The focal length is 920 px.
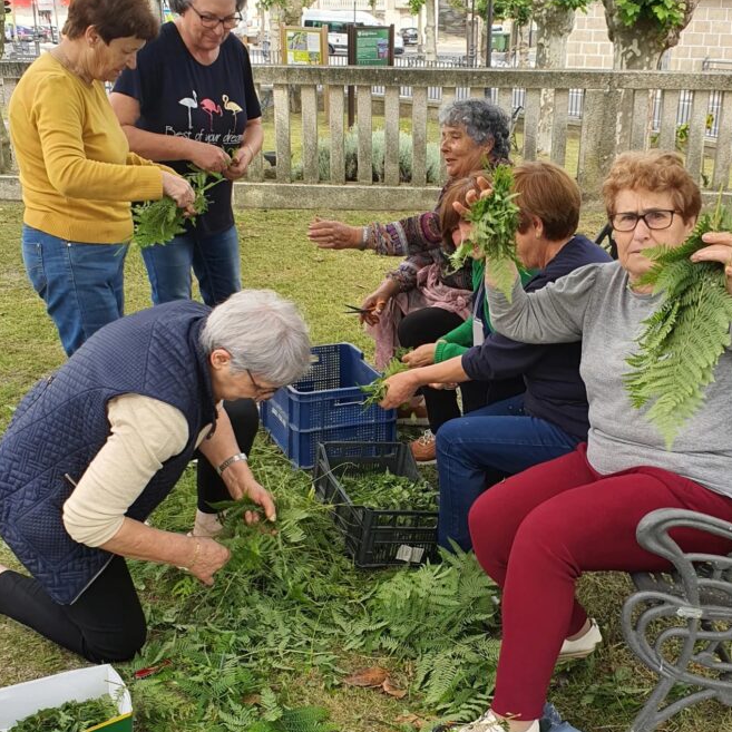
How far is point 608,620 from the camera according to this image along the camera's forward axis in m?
3.09

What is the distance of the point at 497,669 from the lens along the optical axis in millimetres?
2485

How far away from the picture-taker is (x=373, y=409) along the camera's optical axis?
3.96m

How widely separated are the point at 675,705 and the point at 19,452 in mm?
1931

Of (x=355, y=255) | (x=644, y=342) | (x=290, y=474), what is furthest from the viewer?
(x=355, y=255)

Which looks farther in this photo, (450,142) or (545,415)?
(450,142)

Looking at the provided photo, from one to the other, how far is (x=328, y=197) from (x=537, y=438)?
273 inches

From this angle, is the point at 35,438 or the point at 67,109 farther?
the point at 67,109

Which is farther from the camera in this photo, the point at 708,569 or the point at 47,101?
the point at 47,101

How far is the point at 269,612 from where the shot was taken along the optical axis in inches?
119

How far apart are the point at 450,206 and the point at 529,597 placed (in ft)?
5.55

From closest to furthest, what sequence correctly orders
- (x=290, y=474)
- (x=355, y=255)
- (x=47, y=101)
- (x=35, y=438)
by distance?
(x=35, y=438)
(x=47, y=101)
(x=290, y=474)
(x=355, y=255)

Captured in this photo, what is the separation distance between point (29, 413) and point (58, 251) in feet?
3.18

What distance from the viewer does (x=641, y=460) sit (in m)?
2.42

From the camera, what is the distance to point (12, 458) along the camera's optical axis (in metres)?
2.64

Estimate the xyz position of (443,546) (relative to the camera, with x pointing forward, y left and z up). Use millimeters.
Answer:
(3221, -273, -632)

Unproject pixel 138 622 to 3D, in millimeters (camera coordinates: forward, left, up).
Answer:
(2845, 703, -792)

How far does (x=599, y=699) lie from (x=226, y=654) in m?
1.13

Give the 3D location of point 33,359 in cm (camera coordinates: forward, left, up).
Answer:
(546, 197, 4)

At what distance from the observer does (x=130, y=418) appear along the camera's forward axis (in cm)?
243

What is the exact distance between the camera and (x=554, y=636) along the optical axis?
92.0 inches

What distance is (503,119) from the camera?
4039 millimetres

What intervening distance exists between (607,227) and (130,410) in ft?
7.21
